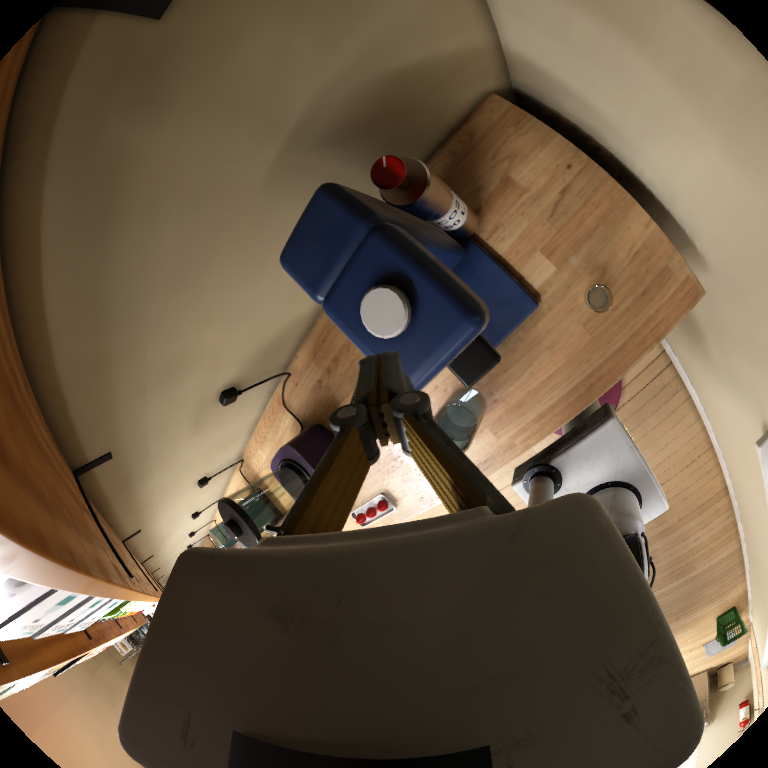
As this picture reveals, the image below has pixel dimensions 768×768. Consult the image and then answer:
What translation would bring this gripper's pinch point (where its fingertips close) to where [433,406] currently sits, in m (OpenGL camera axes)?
(0.101, -0.046, -0.435)

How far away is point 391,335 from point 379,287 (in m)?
0.036

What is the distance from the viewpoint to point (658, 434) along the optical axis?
3.490ft

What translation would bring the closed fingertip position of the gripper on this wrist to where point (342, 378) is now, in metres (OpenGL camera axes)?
(-0.096, 0.012, -0.524)

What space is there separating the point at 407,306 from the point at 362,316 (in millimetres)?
37

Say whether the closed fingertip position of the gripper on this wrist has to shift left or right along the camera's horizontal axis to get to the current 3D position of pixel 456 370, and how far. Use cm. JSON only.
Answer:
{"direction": "right", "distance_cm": 6.6}

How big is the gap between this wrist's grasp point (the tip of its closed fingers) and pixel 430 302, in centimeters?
7.4

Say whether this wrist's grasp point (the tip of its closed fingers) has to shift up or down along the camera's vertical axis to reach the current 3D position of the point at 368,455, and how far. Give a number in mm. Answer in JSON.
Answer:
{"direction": "down", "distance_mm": 32}

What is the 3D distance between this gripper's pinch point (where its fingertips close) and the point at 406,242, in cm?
11.0

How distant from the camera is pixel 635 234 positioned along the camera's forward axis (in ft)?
1.069

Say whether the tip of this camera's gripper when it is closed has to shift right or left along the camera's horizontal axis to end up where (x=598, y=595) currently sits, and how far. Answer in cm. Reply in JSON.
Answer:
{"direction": "right", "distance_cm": 3.1}

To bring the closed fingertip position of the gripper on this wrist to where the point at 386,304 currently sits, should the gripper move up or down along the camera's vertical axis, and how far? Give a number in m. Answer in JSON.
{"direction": "up", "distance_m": 0.056}

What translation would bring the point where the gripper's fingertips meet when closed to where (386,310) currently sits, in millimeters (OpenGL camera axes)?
(2, 52, -41)

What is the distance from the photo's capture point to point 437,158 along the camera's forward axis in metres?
0.437

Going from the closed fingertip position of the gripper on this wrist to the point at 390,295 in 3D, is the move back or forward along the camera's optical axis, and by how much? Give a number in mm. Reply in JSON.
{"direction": "forward", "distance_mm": 36}

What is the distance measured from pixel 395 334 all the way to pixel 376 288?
0.036 meters

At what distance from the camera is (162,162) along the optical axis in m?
0.163

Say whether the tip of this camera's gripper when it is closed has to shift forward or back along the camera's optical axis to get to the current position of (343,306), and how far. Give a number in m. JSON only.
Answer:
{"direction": "forward", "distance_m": 0.069}

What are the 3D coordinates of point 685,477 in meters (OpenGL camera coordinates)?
(1.655, -0.513, -1.008)

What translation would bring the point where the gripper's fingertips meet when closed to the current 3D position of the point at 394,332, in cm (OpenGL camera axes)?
(0.8, 3.6, -4.4)
